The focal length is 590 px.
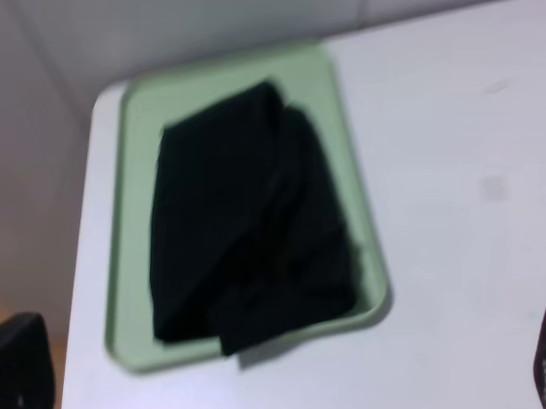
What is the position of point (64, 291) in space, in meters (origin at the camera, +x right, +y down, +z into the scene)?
(-0.397, 0.166, 1.123)

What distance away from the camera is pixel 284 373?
1.623 feet

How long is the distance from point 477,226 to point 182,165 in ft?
0.926

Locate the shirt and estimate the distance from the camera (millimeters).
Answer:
(245, 221), 509 millimeters

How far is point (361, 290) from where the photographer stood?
0.518 metres

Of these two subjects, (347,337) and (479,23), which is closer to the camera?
(347,337)

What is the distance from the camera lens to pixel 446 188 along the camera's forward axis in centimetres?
56.1

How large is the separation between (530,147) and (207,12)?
37.5 centimetres

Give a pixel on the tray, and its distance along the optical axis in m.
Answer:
[134,212], 0.613 m

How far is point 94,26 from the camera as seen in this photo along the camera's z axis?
666 mm

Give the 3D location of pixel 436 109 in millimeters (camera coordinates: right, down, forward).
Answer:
(168, -98, 609)

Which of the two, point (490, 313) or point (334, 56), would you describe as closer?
point (490, 313)

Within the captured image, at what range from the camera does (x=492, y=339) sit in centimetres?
48.3

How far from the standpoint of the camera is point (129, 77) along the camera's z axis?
2.411ft

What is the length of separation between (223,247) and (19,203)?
529 millimetres

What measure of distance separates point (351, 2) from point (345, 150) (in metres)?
0.212

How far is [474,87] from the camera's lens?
0.617 metres

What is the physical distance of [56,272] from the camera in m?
1.068
